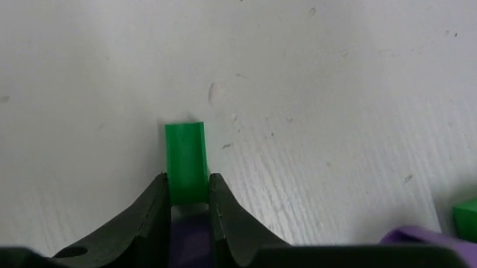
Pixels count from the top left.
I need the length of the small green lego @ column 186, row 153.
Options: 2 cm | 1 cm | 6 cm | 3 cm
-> 3 cm
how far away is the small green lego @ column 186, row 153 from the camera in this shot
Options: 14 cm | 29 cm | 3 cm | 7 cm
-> 14 cm
